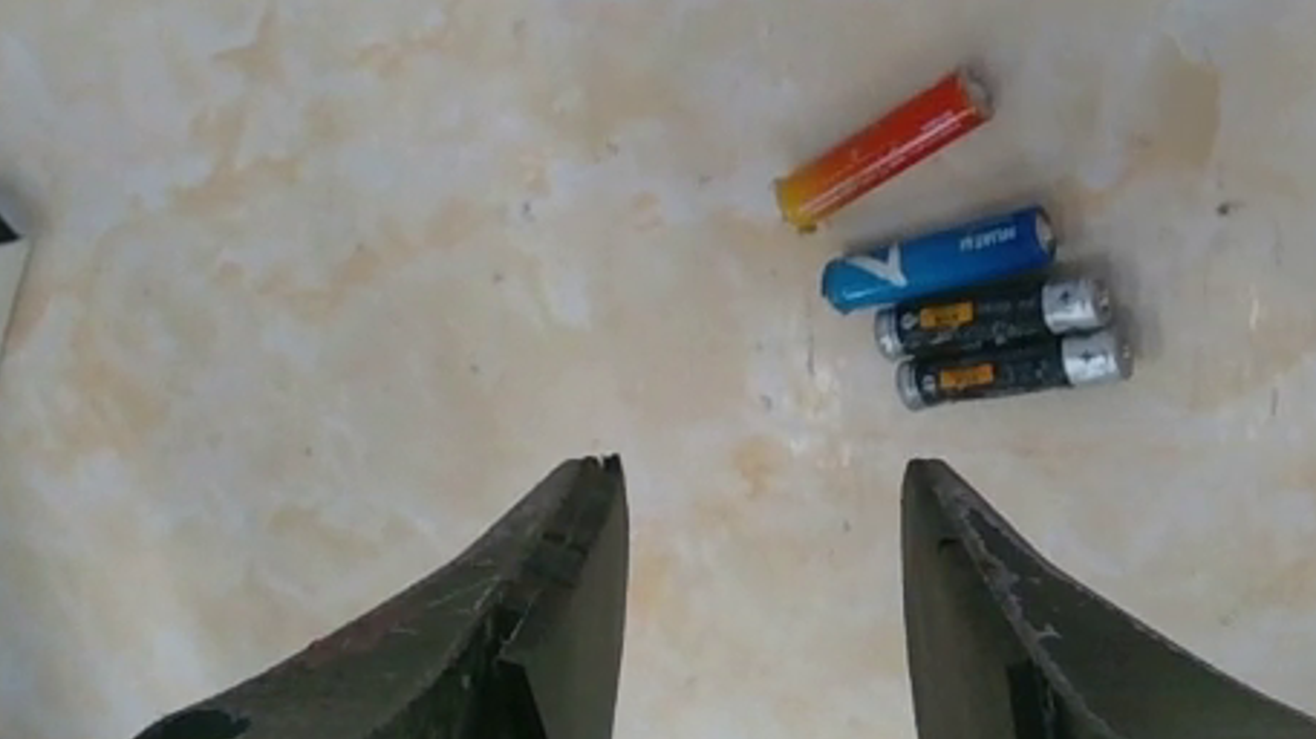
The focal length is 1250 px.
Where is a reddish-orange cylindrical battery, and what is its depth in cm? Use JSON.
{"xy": [945, 108], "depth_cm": 21.0}
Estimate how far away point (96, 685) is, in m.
0.427
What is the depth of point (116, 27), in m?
0.317
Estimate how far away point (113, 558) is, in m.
0.396
